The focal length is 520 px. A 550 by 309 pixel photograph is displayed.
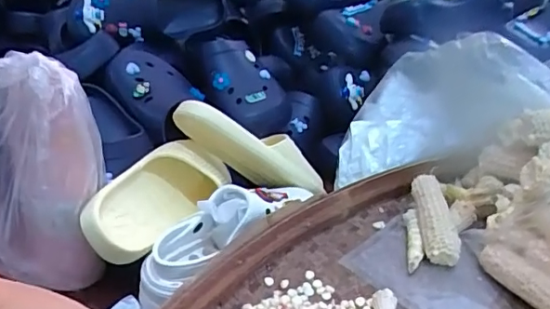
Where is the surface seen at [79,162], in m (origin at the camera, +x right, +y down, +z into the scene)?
(-0.189, 0.008, 0.502)

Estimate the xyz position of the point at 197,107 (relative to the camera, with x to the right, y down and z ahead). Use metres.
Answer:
(-0.094, -0.057, 0.626)

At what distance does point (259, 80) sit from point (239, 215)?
27.7 centimetres

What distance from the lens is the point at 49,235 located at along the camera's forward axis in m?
0.53

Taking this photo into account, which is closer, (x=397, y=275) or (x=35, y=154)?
(x=35, y=154)

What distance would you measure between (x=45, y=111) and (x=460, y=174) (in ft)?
1.75

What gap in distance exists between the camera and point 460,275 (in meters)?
0.58

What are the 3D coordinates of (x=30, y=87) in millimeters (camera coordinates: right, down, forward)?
(-222, -61, 470)

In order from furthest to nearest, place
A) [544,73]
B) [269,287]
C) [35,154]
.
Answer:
1. [544,73]
2. [269,287]
3. [35,154]

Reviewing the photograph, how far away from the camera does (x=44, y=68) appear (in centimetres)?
47.8

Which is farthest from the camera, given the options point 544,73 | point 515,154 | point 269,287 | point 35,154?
point 544,73

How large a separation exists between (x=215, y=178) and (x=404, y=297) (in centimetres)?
26.1

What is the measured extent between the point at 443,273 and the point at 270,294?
0.20m

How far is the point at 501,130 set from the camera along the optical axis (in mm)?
625

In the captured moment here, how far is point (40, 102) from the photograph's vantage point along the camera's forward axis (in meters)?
0.47

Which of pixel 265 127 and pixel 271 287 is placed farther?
pixel 265 127

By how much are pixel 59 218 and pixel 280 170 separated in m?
0.29

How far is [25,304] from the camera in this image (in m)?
0.24

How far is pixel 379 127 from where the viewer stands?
72.6 centimetres

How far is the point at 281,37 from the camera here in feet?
3.64

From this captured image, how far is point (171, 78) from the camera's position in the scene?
76.9 cm

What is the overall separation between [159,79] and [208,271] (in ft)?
1.18

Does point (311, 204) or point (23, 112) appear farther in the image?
point (311, 204)
